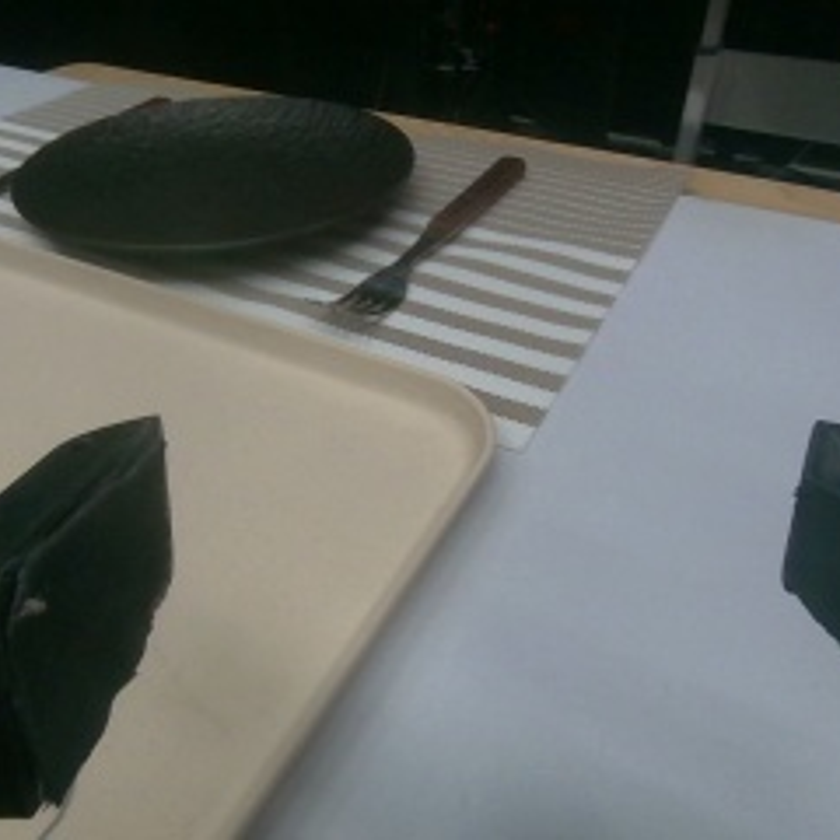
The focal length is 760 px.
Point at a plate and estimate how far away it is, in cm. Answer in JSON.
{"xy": [211, 166], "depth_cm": 43.7}
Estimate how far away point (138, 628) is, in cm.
8.2
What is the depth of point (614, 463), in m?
0.254
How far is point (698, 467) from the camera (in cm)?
25.2
